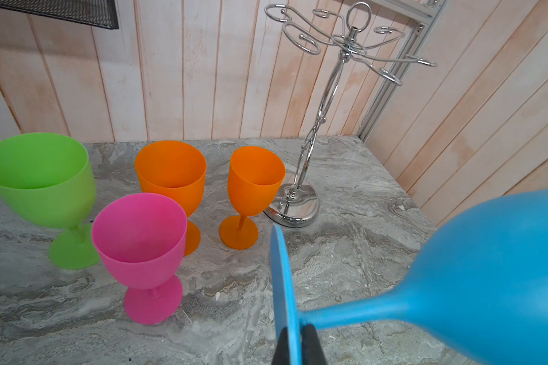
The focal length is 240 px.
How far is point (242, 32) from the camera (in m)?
0.523
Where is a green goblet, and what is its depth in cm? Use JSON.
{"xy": [36, 168], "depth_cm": 28.8}
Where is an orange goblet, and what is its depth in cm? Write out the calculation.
Location: (257, 168)
Edges: (244, 248), (260, 147)
Span in the image = √((260 - 244)² + (248 - 147)²) = 102 px
Actual span ≈ 18.4 cm
Depth = focal length × actual span / span in the image = 240 × 18.4 / 102 = 43.3 cm
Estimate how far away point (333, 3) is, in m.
0.574
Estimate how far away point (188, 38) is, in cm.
48.4
